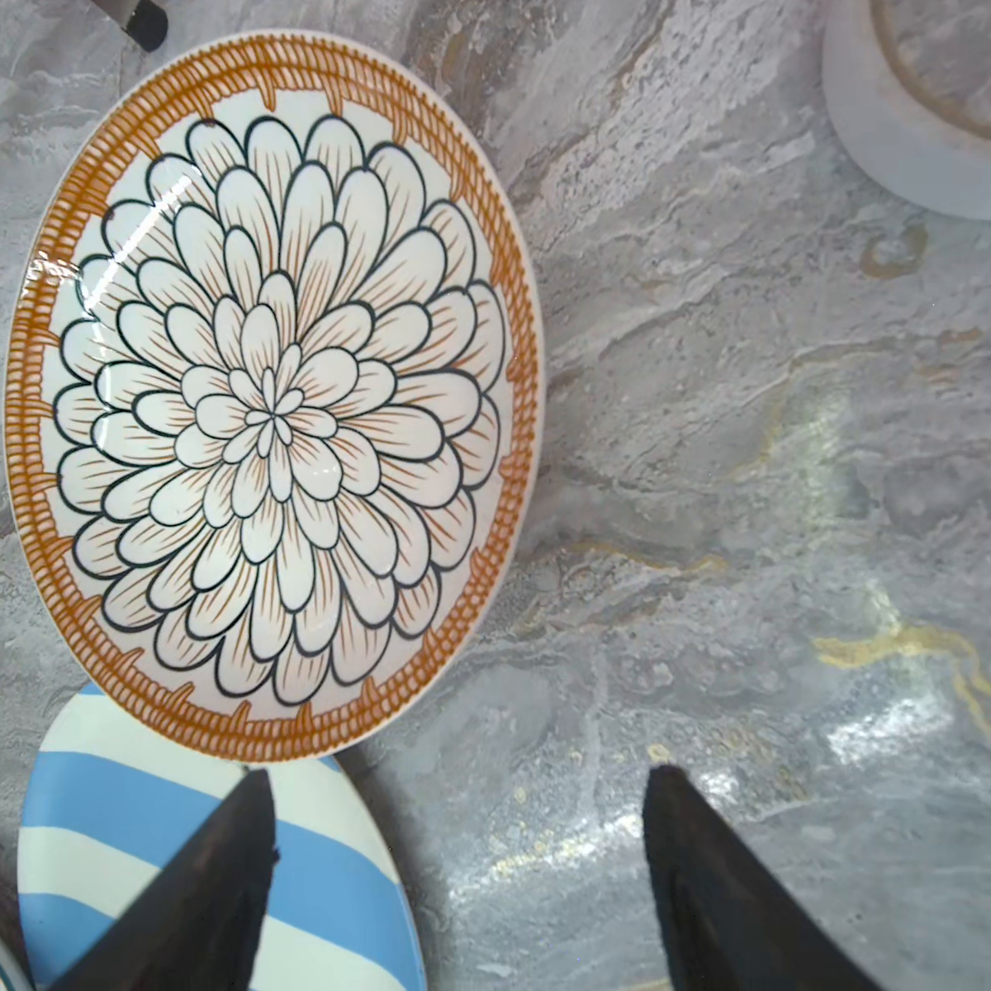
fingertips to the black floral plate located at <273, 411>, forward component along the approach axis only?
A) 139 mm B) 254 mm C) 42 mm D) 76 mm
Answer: A
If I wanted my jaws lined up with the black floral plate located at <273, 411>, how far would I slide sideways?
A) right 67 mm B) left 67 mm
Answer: B
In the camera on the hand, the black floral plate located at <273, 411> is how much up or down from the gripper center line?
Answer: up 15 mm
